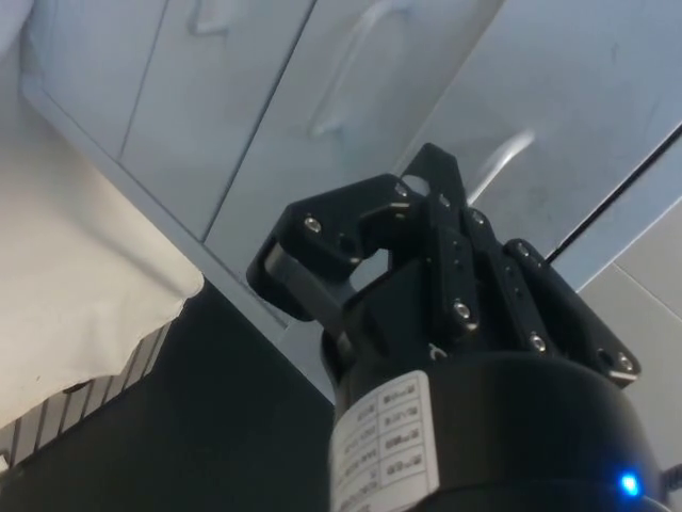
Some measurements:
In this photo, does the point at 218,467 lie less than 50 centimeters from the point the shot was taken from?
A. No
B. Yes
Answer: A.
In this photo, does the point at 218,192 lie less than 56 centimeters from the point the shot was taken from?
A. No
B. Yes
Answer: B.
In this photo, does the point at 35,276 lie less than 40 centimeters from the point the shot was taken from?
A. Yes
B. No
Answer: B.
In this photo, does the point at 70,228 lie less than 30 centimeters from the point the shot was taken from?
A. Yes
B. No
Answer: B.
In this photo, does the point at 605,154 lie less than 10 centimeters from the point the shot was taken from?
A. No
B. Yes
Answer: A.
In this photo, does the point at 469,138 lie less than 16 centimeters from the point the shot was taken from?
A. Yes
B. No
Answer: B.
